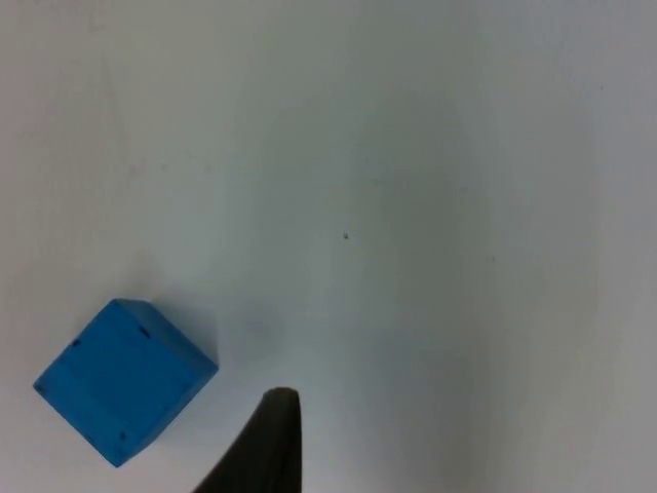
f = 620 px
Is the camera closer to point [646, 244] than to the block seen at [124, 381]? (yes/no)
=> No.
How far into the scene is point [582, 196], counting from the camera? Give it in cm. Use a full sentence.
=> From the viewpoint of this photo, point [582, 196] is 31.1 centimetres away.
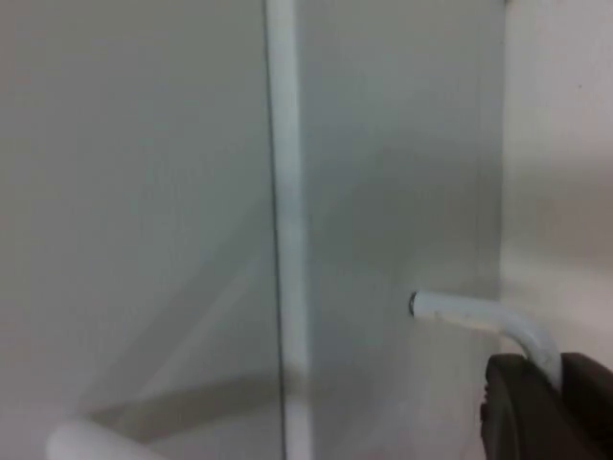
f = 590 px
Is the camera closer to point [583, 387] than to point [588, 111]? (yes/no)
=> Yes.
How far into the scene is point [530, 441], counting from the camera? Give it in cm. Use a full sentence.
=> From the viewpoint of this photo, point [530, 441] is 8.6 centimetres away.
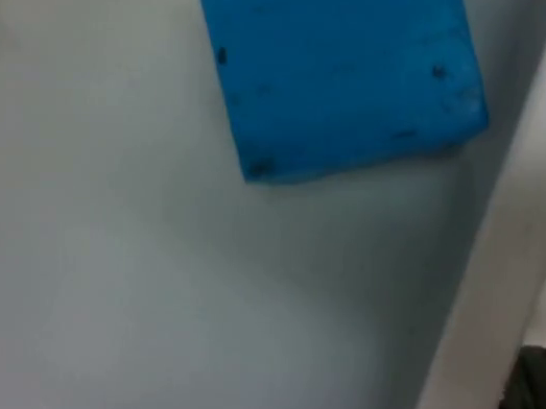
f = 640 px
Is the camera closer to point [531, 355] than to point [125, 56]? (yes/no)
=> Yes.
How far into the scene is point [538, 327], counting from the camera? Give it in cm. Use a full sentence.
=> From the viewpoint of this photo, point [538, 327] is 16.6 centimetres away.
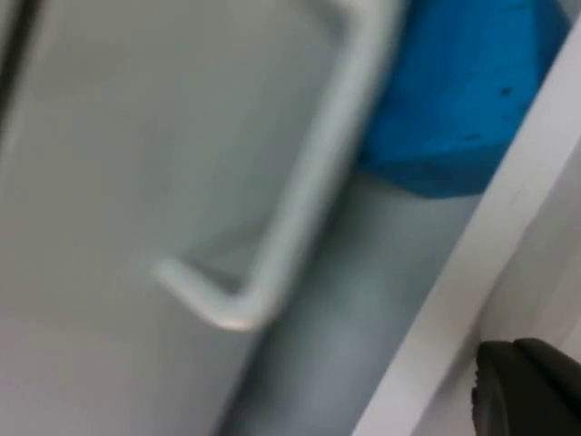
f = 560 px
Is the camera closer to the block seen at [453, 90] than to point [230, 92]? (yes/no)
=> No.
How far into the scene is point [194, 75], counting from the camera? Give it in cm. Use a full sentence.
=> From the viewpoint of this photo, point [194, 75] is 10.4 centimetres away.
